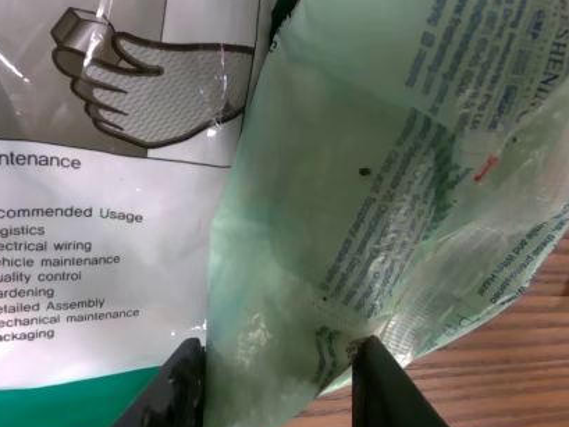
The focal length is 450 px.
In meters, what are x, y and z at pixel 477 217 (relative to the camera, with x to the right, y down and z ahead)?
(0.034, 0.001, 0.080)

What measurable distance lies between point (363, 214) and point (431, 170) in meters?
0.013

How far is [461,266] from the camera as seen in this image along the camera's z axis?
0.304ft

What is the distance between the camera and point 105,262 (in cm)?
9.4

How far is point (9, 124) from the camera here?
0.073 meters

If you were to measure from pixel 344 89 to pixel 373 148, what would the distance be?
0.034 ft

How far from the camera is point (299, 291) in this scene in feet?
0.264

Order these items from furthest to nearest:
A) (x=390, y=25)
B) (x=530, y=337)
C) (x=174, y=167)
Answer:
(x=530, y=337) → (x=174, y=167) → (x=390, y=25)

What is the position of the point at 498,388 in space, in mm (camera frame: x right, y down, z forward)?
(91, 74, 192)

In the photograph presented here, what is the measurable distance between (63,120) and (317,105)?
0.043m

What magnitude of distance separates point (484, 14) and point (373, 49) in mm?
16

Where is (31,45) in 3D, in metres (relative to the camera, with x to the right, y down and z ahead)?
(-0.040, -0.027, 0.070)

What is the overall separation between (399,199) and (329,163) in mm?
13

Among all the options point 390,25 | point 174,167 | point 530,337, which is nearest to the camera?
point 390,25

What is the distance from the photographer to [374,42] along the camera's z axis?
0.067 meters

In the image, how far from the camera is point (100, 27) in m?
0.072

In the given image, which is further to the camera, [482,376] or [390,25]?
[482,376]

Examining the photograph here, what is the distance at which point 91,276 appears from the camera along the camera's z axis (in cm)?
9.4

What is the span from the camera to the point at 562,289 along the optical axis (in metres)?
0.172

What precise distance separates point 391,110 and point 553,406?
215 millimetres

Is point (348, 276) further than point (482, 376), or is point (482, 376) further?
point (482, 376)

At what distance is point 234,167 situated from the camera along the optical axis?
3.56 inches
